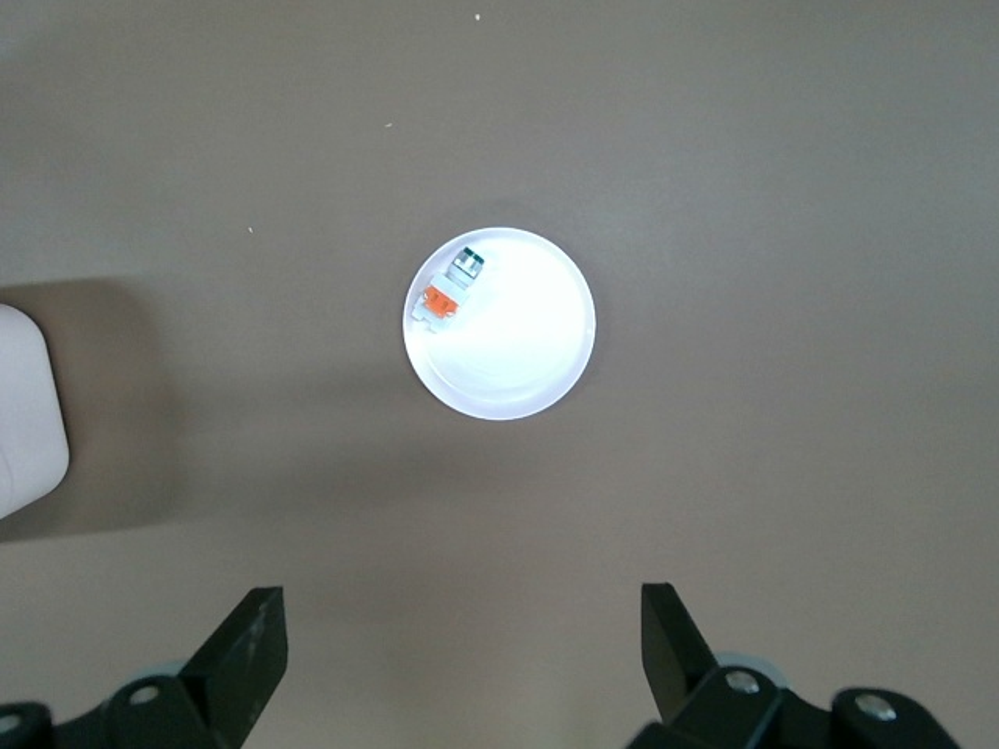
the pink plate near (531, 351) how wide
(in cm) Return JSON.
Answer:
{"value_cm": 18.5}
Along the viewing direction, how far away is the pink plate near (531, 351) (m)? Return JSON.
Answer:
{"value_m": 0.600}
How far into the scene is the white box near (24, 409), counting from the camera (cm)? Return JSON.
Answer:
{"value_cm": 54.3}
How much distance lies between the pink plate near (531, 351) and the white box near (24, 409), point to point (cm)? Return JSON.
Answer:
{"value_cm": 47.0}
